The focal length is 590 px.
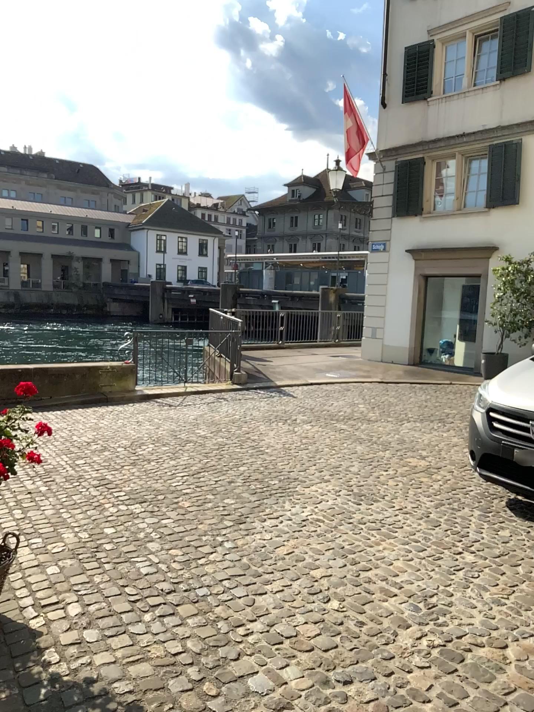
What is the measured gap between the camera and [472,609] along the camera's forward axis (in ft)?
9.51

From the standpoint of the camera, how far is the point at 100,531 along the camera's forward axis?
152 inches

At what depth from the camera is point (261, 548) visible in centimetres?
358

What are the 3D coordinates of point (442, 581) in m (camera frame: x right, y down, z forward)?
(0.93, 1.21, 3.17)

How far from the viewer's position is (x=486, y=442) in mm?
4566

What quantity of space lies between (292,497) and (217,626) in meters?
1.84

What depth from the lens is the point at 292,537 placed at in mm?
3754

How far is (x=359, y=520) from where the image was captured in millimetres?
4039

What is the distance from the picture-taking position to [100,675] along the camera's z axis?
2.34 meters

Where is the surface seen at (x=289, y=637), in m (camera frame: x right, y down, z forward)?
(0.09, 1.25, 2.62)

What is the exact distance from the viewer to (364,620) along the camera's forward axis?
9.06 ft

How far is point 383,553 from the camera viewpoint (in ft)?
11.5

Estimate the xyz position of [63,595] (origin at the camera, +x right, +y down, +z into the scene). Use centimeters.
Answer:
(-102, 121, 297)

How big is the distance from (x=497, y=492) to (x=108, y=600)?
123 inches

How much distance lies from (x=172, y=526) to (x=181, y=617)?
4.02 ft
